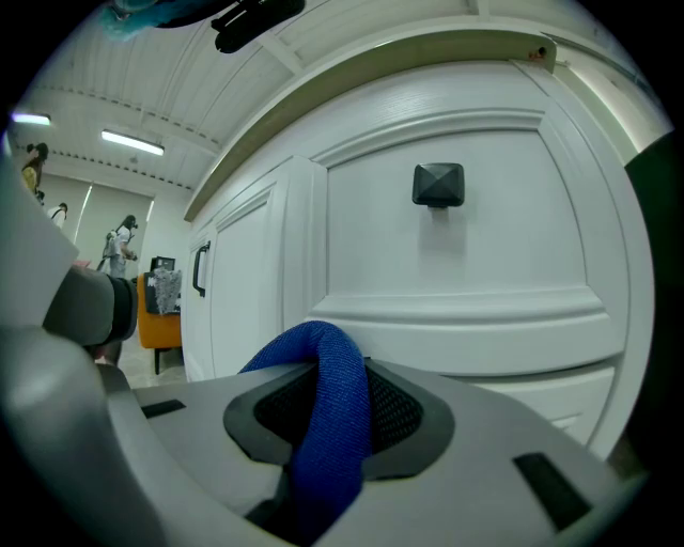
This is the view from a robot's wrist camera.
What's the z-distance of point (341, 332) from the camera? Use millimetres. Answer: roughly 104 mm
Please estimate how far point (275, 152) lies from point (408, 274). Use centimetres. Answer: roughly 26.5 cm
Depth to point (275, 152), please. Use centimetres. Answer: roughly 20.2 cm
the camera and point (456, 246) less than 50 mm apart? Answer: no
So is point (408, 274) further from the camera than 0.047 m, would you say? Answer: yes
